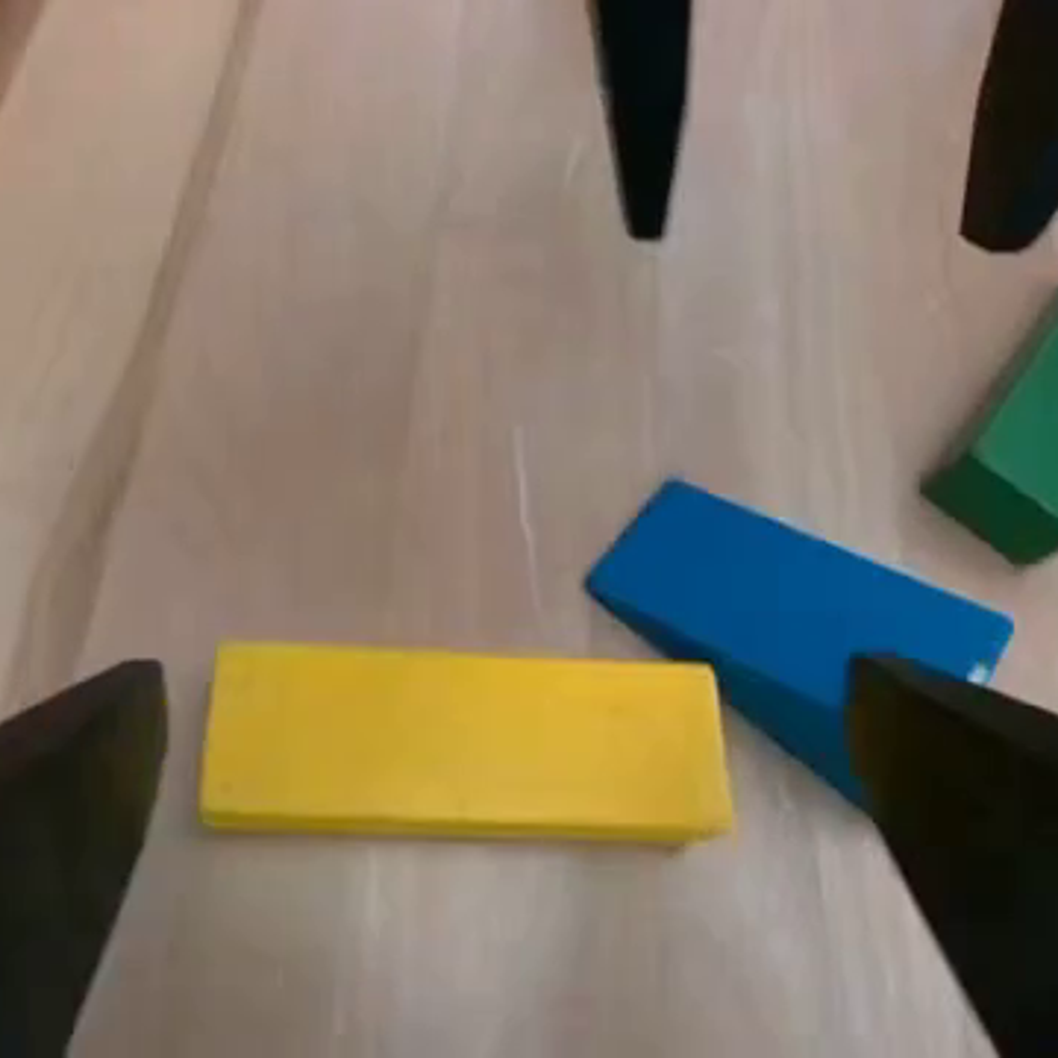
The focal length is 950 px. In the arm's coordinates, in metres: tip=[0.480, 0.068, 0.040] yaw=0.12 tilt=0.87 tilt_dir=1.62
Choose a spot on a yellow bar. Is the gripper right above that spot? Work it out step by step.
Yellow bar: pixel (433, 745)
Spot straight below the gripper: (466, 760)
Gap right in the picture ≈ -0.005 m
Gap up in the picture ≈ 0.003 m
Picture right, in the arm's axes = (cos(yaw), sin(yaw)) = (cos(0.12), sin(0.12)) = (0.993, 0.120)
Picture up, in the arm's axes = (-sin(yaw), cos(yaw)) = (-0.120, 0.993)
Move = gap right × picture right + gap up × picture up = -0.005 × (0.993, 0.120) + 0.003 × (-0.120, 0.993) = (-0.005, 0.002) m
Target = tip + move = (0.480, 0.068) + (-0.005, 0.002) = (0.475, 0.070) m
Length of the move = √((-0.005)² + 0.002²) = 0.005 m
Lined up (within 0.02 m)? 0.005 < 0.02, so yes
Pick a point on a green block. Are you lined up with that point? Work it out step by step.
Green block: pixel (1033, 471)
Spot straight below the gripper: (466, 760)
Gap right in the picture ≈ 0.103 m
Gap up in the picture ≈ 0.055 m
Picture right, in the arm's axes = (cos(yaw), sin(yaw)) = (cos(0.12), sin(0.12)) = (0.993, 0.120)
Picture up, in the arm's axes = (-sin(yaw), cos(yaw)) = (-0.120, 0.993)
Move = gap right × picture right + gap up × picture up = 0.103 × (0.993, 0.120) + 0.055 × (-0.120, 0.993) = (0.096, 0.067) m
Target = tip + move = (0.480, 0.068) + (0.096, 0.067) = (0.576, 0.135) m
Length of the move = √(0.096² + 0.067²) = 0.117 m
Lined up (within 0.02 m)? 0.117 ≥ 0.02, so no
